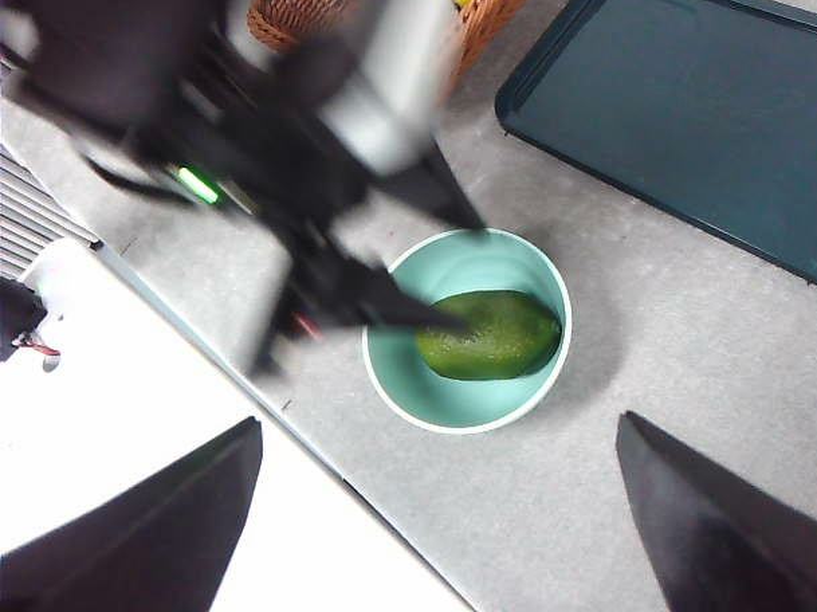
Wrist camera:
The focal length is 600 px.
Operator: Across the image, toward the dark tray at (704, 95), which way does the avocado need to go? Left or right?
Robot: right
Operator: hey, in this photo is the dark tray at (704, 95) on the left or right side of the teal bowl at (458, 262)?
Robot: right
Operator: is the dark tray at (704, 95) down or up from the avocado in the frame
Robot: up
